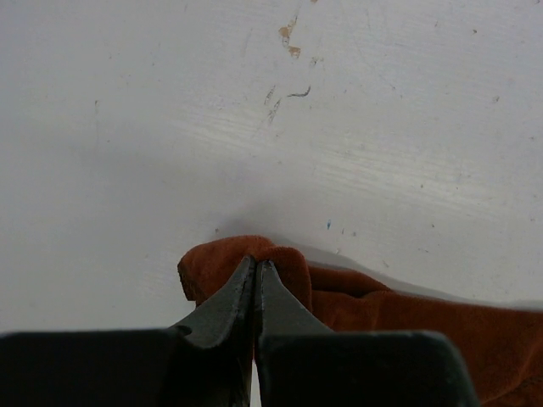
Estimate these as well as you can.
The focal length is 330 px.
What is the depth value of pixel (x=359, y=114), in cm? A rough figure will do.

About 22 cm from the camera.

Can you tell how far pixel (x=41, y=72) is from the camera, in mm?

Pixel (x=41, y=72) sits about 232 mm away.

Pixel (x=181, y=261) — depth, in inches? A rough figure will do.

Roughly 8 in.

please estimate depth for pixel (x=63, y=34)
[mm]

228 mm, roughly.

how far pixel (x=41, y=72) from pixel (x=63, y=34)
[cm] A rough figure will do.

Just about 3 cm.

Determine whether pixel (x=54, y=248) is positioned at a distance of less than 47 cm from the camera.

yes

